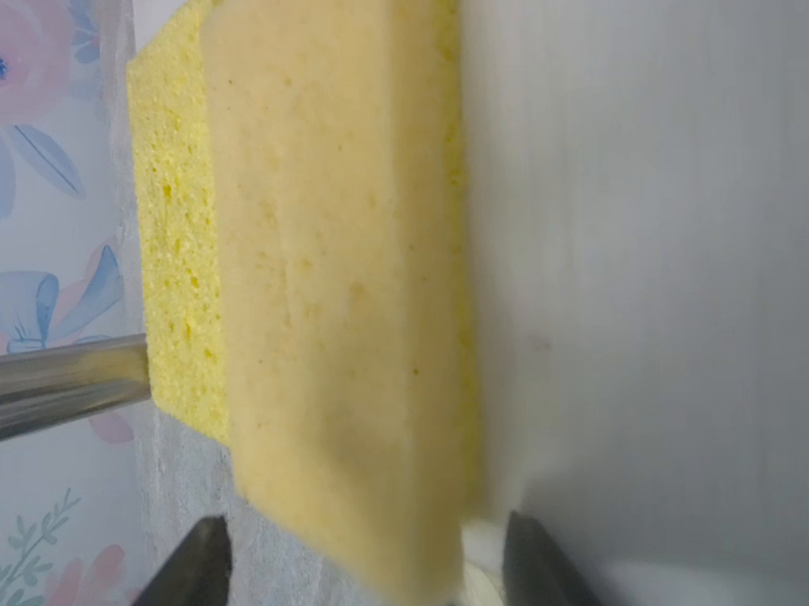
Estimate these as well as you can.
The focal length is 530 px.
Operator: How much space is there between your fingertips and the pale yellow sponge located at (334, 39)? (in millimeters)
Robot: Estimated at 86 mm.
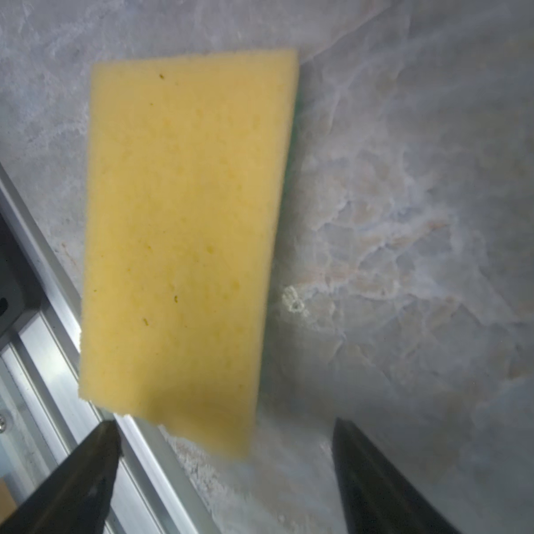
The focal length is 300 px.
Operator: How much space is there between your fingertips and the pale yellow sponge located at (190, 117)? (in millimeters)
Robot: Estimated at 94 mm.
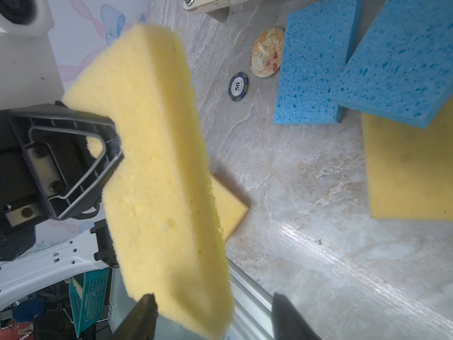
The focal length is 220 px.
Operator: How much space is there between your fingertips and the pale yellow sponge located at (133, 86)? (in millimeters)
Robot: Estimated at 92 mm.
